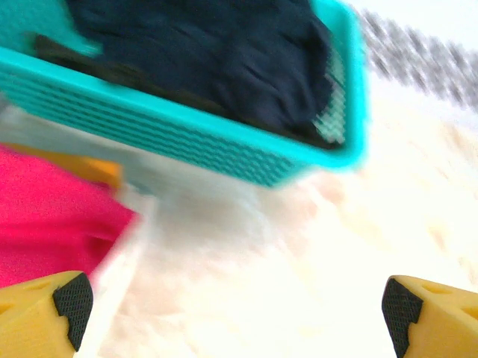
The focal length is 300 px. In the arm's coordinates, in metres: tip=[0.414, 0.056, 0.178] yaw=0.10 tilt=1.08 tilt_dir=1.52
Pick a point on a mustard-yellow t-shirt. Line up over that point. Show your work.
Mustard-yellow t-shirt: at (88, 167)
Where the gripper would land: (179, 342)
Error right in the image: about -0.084 m
Error up in the image: about 0.101 m
Image right, in the arm's axes = (cos(yaw), sin(yaw)) = (cos(0.10), sin(0.10)) = (0.995, 0.100)
Image up, in the arm's axes = (-sin(yaw), cos(yaw)) = (-0.100, 0.995)
Move = error right * image right + error up * image up = -0.084 * (0.995, 0.100) + 0.101 * (-0.100, 0.995) = (-0.094, 0.092) m
Goal = tip + move = (0.414, 0.056) + (-0.094, 0.092) = (0.320, 0.148) m
Distance to move = sqrt((-0.094)^2 + 0.092^2) = 0.132 m
Lined up before moving (within 0.02 m)? 0.132 >= 0.02, so no
